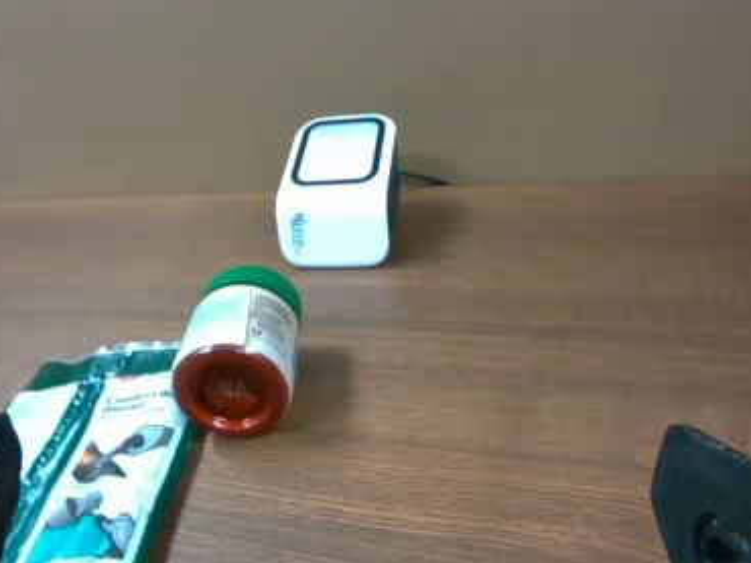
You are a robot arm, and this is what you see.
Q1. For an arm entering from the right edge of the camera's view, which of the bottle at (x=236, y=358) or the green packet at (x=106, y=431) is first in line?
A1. the bottle

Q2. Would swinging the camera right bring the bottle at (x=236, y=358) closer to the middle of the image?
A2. no

